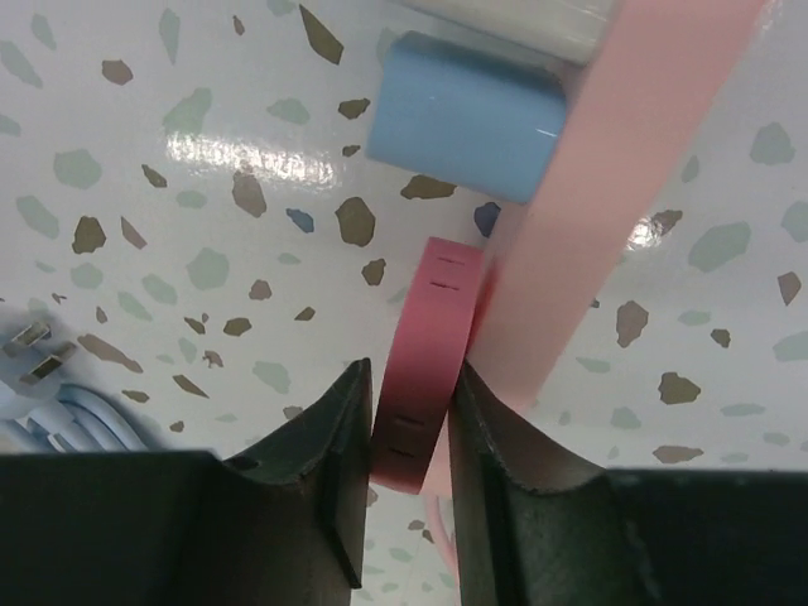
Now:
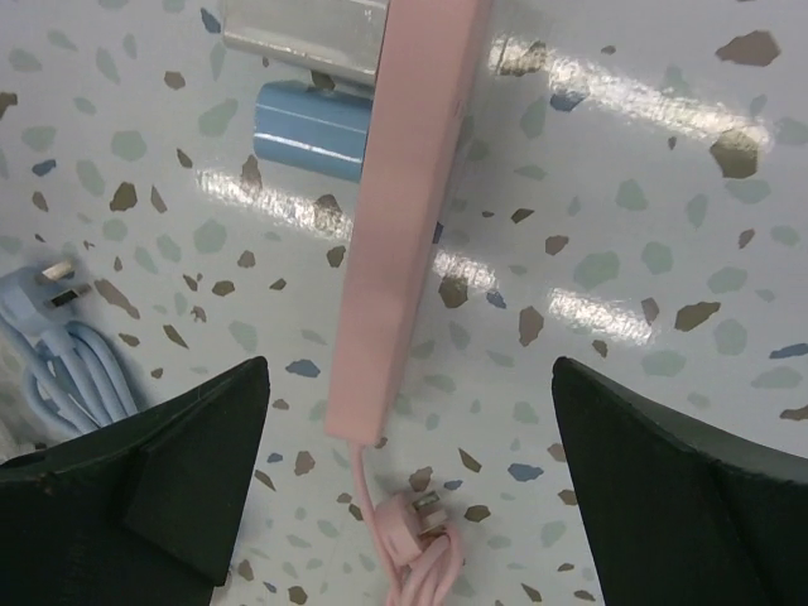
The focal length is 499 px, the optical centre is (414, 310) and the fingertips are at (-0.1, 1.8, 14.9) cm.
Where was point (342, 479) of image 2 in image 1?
[412, 507]
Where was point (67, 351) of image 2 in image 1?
[66, 426]
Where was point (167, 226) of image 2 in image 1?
[151, 263]
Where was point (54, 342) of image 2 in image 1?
[48, 420]
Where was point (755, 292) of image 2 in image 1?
out of view
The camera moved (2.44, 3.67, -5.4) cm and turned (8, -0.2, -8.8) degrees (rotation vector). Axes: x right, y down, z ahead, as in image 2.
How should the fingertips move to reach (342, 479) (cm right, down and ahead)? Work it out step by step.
Same point in image 1: (412, 507)
Lens distortion: small
Without the rotation = (412, 507) rotated by (-8, 0.2, 8.8) degrees = (376, 590)
Shift in y = 590 - 479 = 111 px
Pixels from centre = 590 - 310 = 280 px
Depth = (focal length * move down - pixels from centre * move ahead) / shift = (499 * 3.67 - 280 * (-5.4)) / 111 = (1831.33 - (-1512)) / 111 = 3343.33 / 111 = 30.1 cm
Right of the camera = (x - centre x) * depth / focal length = (342 - 414) * 30.1 / 499 = -4.3 cm
Down from the camera = (y - centre y) * depth / focal length = (479 - 310) * 30.1 / 499 = 10.2 cm
Offset = (right, down, depth) - fingertips = (-4.3, 10.2, 30.1) - (-0.1, 1.8, 14.9) = (-4.2, 8.4, 15.2) cm
If I closed now, would that point be between the fingertips? no
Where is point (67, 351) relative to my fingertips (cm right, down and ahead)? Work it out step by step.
Same point in image 1: (66, 426)
Lens distortion: small
Without the rotation = (66, 426) rotated by (-8, 0.2, 8.8) degrees = (37, 444)
Shift in y = 444 - 351 = 93 px
Pixels from centre = 444 - 310 = 134 px
Depth = (focal length * move down - pixels from centre * move ahead) / shift = (499 * 3.67 - 134 * (-5.4)) / 93 = (1831.33 - (-723.6)) / 93 = 2554.93 / 93 = 27.5 cm
Right of the camera ≈ -19.4 cm
Down from the camera ≈ 2.3 cm
Offset = (right, down, depth) - fingertips = (-19.4, 2.3, 27.5) - (-0.1, 1.8, 14.9) = (-19.3, 0.5, 12.6) cm
If I closed now, would that point be between the fingertips? no
